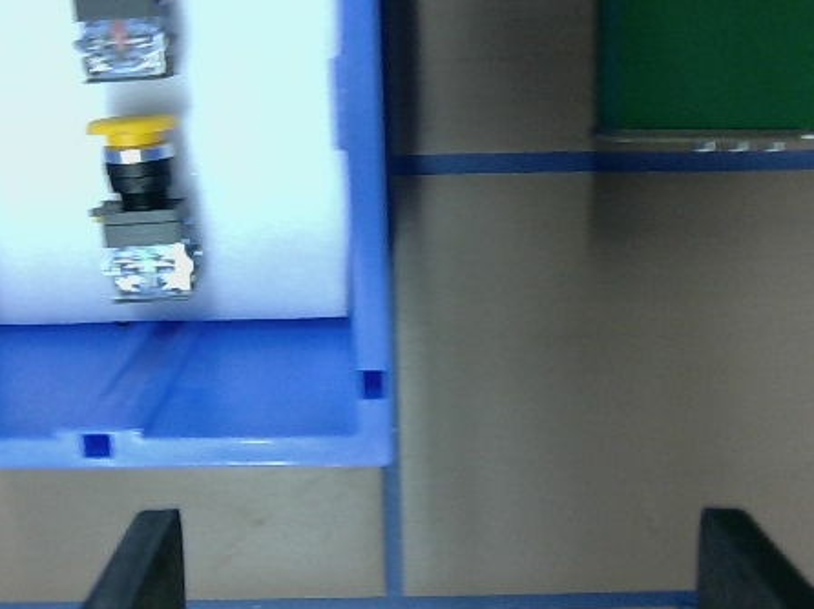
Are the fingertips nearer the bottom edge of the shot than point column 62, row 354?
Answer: Yes.
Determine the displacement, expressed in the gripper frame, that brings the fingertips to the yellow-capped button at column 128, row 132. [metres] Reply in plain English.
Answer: Looks like 0.120 m left, 0.073 m up and 0.200 m forward.
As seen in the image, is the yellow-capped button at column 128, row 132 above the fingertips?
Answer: Yes.
